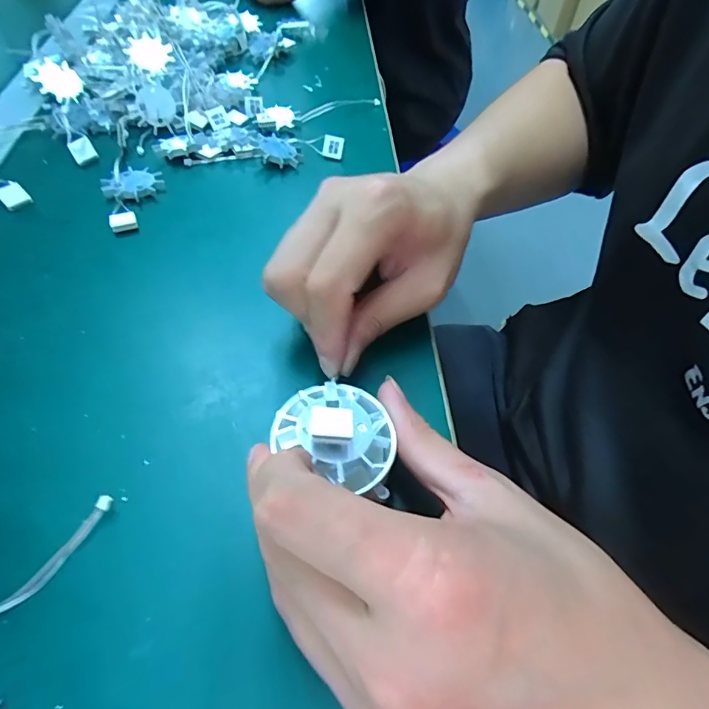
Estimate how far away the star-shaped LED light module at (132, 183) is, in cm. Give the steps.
Endpoints: (100, 184), (165, 186)
Actual size ≈ 4.6 cm
Size in pixels = sqrt((165 - 100)^2 + (186 - 184)^2) = 65 px
Focal length ≈ 440 px
Distance = focal length * actual size / size in pixels = 440 * 4.6 / 65 = 31.1 cm
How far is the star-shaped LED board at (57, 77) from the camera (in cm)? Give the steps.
Endpoints: (39, 63), (75, 99)
Actual size ≈ 4.2 cm
Size in pixels = sqrt((75 - 39)^2 + (99 - 63)^2) = 51 px
Distance = focal length * actual size / size in pixels = 440 * 4.2 / 51 = 36.2 cm
